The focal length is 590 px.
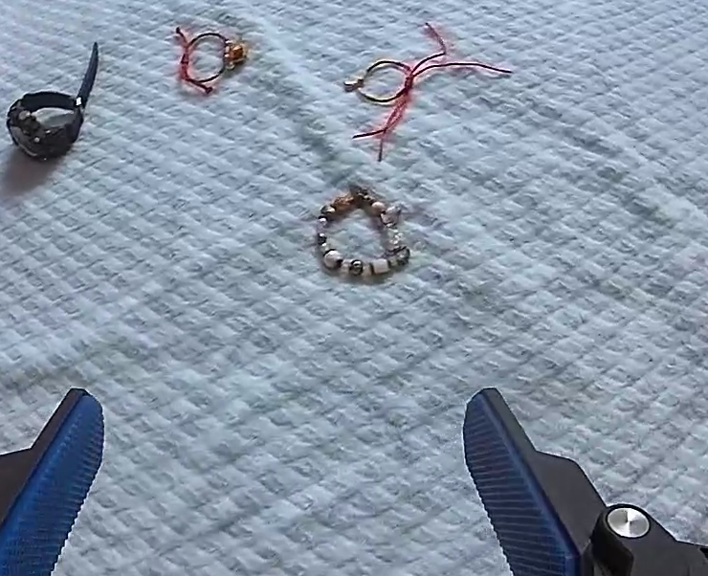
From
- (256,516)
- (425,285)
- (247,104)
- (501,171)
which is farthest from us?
(247,104)

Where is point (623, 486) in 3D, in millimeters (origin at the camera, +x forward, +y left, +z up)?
(342, -178, -129)

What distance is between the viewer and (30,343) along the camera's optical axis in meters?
0.395

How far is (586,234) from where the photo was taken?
1.365 feet

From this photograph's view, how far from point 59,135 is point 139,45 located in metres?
0.132

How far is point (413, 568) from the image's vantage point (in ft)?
1.082

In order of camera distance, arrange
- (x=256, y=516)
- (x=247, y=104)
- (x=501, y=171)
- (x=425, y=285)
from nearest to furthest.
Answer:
(x=256, y=516), (x=425, y=285), (x=501, y=171), (x=247, y=104)

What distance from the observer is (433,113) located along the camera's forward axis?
1.524 feet

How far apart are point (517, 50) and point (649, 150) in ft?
0.487

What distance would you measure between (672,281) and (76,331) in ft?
1.457

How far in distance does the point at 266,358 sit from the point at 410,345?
9.6cm

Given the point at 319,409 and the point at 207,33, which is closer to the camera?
the point at 319,409

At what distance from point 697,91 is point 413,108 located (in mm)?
286

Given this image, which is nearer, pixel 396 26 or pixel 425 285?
pixel 425 285

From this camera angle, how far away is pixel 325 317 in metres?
0.399

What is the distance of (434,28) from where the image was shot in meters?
0.502

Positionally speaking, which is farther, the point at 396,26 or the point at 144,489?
the point at 396,26

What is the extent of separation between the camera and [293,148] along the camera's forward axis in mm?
454

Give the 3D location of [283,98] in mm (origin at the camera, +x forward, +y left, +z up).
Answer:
(472, 57, 158)

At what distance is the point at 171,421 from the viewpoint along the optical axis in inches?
14.62

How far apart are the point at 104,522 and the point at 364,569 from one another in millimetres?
171

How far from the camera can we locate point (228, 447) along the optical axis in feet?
1.189

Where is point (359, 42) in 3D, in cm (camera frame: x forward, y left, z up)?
(50.1, -0.9, 22.1)
